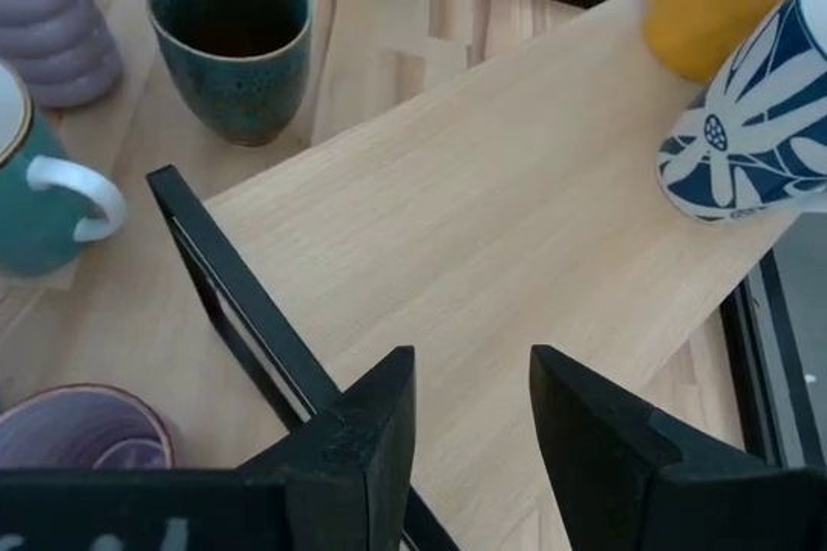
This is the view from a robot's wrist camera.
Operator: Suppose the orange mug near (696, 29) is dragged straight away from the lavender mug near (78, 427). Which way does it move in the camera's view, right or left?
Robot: right
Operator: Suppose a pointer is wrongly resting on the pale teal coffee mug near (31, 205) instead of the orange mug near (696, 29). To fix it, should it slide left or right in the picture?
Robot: right
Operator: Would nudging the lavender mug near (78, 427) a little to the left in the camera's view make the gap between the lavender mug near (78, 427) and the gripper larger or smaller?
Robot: larger
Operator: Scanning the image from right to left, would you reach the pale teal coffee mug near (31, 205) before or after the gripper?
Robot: after
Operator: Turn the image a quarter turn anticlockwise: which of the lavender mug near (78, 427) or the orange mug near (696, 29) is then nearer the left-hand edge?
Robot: the orange mug
